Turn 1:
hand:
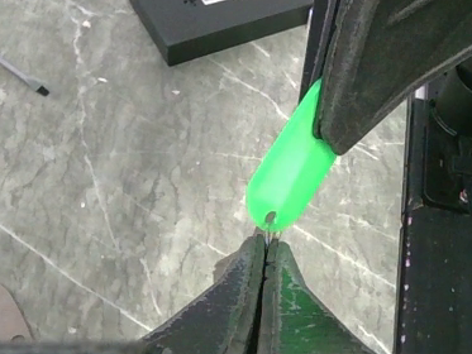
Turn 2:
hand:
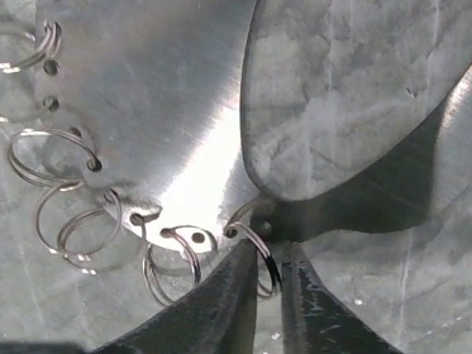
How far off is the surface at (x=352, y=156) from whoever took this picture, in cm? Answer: 13.9
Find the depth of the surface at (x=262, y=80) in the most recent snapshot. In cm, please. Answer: 13.7
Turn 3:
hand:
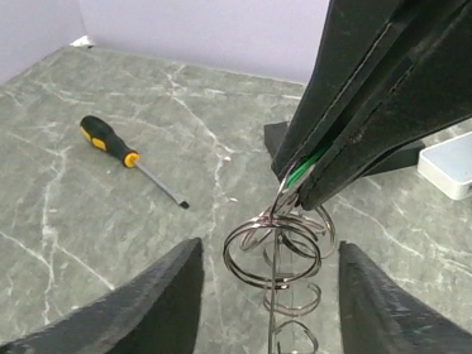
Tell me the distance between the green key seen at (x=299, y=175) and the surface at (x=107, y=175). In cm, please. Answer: 52.6
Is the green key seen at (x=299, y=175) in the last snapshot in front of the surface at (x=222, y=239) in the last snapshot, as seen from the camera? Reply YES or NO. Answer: YES
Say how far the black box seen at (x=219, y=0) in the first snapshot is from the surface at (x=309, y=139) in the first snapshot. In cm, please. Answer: 42.5
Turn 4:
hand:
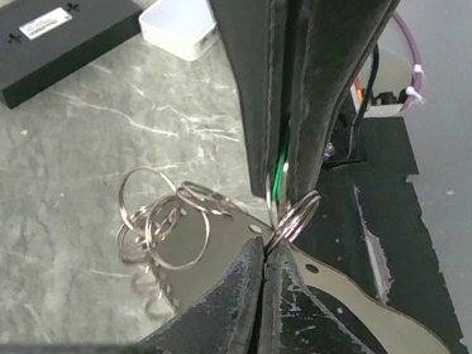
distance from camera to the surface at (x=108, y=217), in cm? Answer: 45.2
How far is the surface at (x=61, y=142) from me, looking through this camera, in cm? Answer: 49.7
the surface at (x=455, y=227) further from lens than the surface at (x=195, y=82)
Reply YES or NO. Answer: NO
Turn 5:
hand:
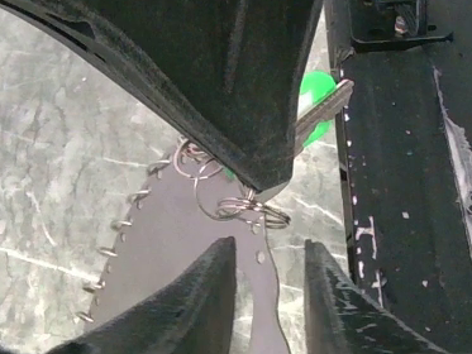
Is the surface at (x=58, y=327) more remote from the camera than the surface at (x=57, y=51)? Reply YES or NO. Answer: NO
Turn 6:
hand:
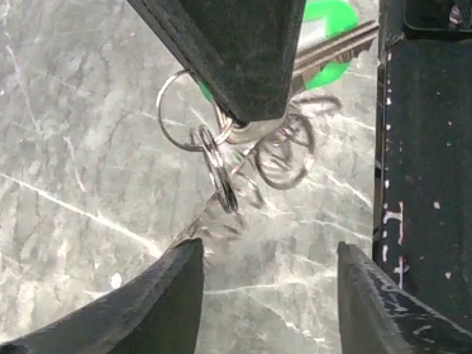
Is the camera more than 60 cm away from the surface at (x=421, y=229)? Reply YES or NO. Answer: NO
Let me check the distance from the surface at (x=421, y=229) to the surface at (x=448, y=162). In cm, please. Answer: 4.7
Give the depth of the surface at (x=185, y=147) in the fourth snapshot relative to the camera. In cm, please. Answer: 49.1
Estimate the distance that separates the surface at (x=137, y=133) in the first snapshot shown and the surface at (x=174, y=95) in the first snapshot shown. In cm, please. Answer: 5.2
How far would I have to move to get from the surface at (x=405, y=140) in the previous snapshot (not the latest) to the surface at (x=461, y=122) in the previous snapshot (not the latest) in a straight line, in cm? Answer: 3.6
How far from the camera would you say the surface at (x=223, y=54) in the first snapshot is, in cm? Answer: 53.0
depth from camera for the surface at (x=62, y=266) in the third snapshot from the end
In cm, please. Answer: 42.8
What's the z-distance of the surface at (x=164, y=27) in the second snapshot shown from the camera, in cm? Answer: 13.7
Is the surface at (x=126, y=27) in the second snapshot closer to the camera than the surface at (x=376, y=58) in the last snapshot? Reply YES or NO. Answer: YES
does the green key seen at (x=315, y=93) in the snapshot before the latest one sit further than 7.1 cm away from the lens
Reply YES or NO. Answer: YES
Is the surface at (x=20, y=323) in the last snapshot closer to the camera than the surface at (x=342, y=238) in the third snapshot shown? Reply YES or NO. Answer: YES
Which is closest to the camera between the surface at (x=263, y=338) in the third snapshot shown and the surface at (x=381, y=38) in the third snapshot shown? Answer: surface at (x=381, y=38) in the third snapshot shown
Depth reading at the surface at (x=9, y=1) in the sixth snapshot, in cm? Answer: 44.1
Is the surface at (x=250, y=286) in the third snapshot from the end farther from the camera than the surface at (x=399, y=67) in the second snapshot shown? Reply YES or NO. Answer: NO
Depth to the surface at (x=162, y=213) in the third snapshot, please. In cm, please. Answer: 57.1
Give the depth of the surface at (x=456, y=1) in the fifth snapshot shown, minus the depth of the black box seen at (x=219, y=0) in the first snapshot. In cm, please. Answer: -15.8
